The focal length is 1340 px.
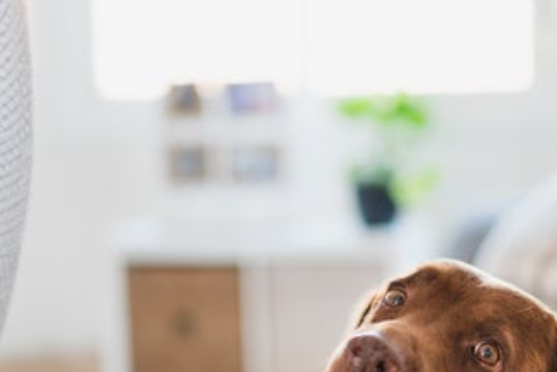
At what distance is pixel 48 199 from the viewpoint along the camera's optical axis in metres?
4.99

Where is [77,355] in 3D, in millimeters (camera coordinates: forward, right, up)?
(5018, -753, -637)

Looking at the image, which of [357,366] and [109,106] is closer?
[357,366]

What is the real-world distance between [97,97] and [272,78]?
67cm

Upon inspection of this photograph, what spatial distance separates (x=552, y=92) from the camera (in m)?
4.55

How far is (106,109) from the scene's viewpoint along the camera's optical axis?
5.01 meters

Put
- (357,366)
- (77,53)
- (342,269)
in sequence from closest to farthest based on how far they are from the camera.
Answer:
(357,366) → (342,269) → (77,53)

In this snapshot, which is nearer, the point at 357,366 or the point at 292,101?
the point at 357,366

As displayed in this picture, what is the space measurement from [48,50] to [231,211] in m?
0.89

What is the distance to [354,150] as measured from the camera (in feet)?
15.8

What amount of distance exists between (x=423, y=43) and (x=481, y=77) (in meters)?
0.23

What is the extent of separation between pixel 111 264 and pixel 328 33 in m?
1.17

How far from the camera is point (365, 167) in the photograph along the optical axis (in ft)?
14.1

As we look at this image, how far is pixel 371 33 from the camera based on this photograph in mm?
4759

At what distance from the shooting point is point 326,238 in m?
4.35

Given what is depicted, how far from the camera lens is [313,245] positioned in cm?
424

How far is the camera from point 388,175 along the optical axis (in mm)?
4267

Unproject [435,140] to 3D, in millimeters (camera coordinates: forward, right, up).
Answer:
(4657, 548, 160)

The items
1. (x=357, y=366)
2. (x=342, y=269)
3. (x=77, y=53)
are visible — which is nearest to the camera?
(x=357, y=366)

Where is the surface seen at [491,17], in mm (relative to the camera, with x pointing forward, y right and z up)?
(4602, 732, 577)

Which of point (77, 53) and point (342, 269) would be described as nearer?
point (342, 269)

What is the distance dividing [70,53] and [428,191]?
1468 mm

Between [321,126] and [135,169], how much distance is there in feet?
2.37
